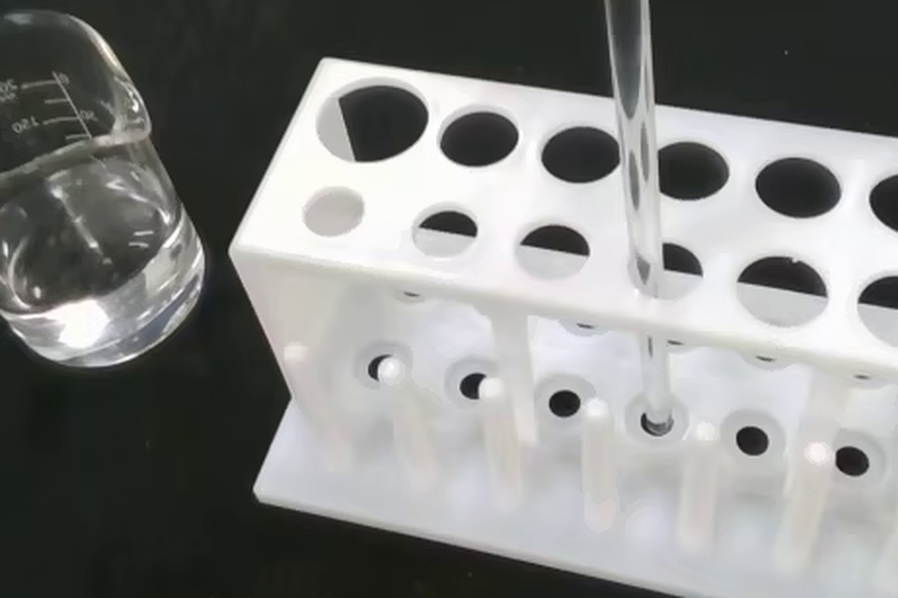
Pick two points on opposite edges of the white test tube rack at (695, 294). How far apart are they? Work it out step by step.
True size ≈ 13.1 cm
Edge pixels: (654, 588), (721, 116)
Size in the image = √((721 − 654)² + (588 − 116)²) = 477 px
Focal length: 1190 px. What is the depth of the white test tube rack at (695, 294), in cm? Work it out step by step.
Depth = focal length × true size ÷ size in the image = 1190 × 13.1 ÷ 477 = 32.7 cm
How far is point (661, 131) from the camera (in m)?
0.320
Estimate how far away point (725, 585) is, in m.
0.326
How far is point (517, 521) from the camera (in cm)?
34.1
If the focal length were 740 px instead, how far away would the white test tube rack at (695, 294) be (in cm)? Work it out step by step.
Depth = focal length × true size ÷ size in the image = 740 × 13.1 ÷ 477 = 20.3 cm
